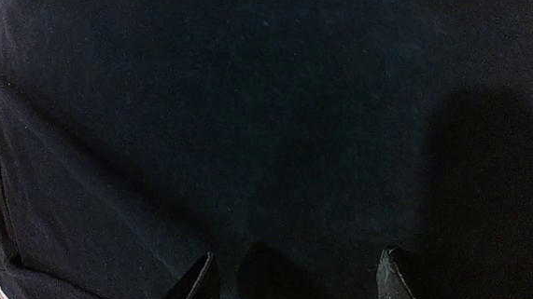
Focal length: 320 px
Tell me how far the end effector's fingertips are from the black cloth @ <290, 80>. -> The distance separating the black cloth @ <290, 80> from the fingertips is 64 millimeters.
